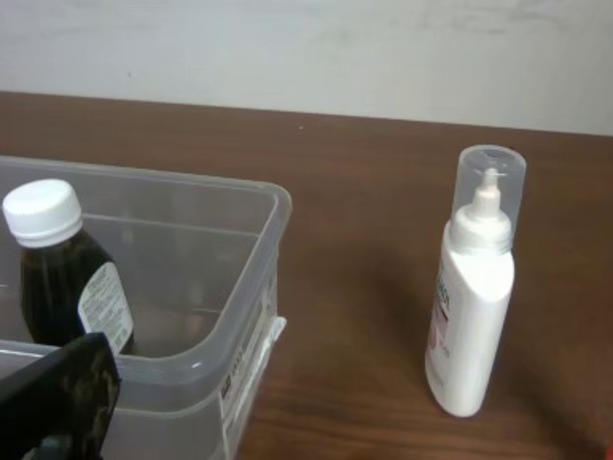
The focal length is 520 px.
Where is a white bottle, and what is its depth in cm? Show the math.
Location: (476, 261)
Edges: (437, 287), (508, 297)
Apparent size = √((508 - 437)² + (297 - 287)²) = 72 px
True size ≈ 3.4 cm
Depth = focal length × true size / apparent size = 520 × 3.4 / 72 = 24.6 cm
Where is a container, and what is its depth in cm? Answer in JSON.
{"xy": [190, 228], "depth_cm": 30.3}
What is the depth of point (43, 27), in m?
0.619
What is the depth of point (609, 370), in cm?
31.0
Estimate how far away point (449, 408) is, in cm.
27.6
